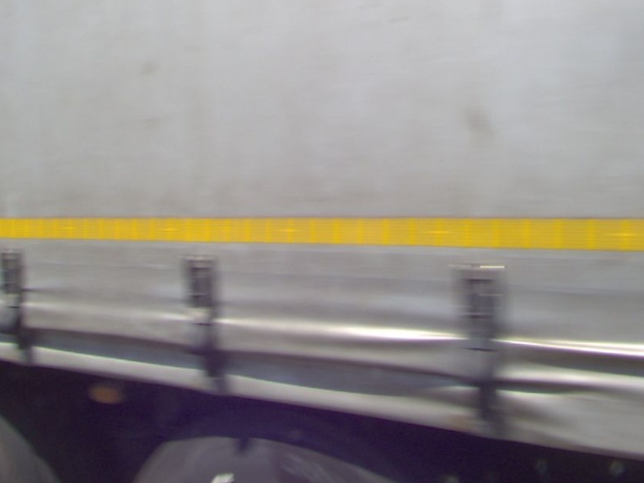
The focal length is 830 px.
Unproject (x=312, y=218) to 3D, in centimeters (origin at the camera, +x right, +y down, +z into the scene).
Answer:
(-2, -4, 163)

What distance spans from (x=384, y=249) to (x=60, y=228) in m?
0.89

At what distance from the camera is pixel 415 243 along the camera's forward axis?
1.41 metres

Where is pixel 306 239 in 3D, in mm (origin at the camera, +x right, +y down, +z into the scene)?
(-32, -5, 1628)

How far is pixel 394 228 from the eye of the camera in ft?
5.00

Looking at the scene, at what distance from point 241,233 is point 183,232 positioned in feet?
0.57

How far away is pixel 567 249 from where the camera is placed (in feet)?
4.68

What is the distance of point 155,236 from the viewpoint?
1.84m

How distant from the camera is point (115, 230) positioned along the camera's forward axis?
1857mm

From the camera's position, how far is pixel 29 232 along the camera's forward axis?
2.06 metres

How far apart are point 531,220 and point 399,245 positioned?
9.5 inches

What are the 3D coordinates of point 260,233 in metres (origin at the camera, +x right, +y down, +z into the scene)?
(-0.14, -0.02, 1.86)

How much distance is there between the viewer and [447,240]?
149 centimetres

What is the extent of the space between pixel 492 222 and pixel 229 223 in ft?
1.92

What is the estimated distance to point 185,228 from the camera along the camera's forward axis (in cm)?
181

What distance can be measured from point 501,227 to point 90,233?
38.7 inches

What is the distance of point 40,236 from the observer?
2031mm

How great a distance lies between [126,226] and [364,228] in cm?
57
